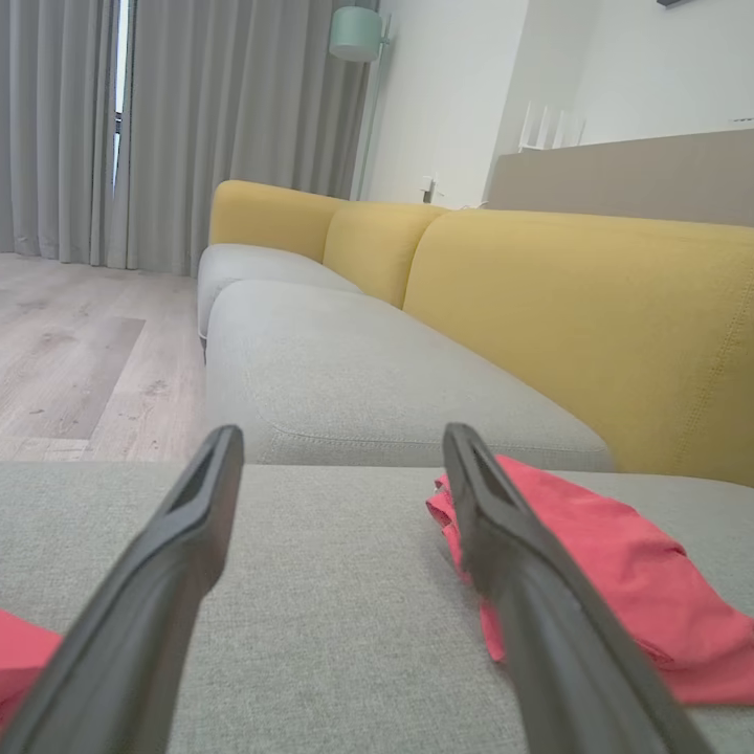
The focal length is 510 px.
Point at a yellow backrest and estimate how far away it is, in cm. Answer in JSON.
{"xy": [681, 326], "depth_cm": 73.1}
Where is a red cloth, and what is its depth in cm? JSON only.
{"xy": [695, 635], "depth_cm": 26.0}
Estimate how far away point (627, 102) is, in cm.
154.2
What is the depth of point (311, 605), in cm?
27.4
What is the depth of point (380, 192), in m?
2.950
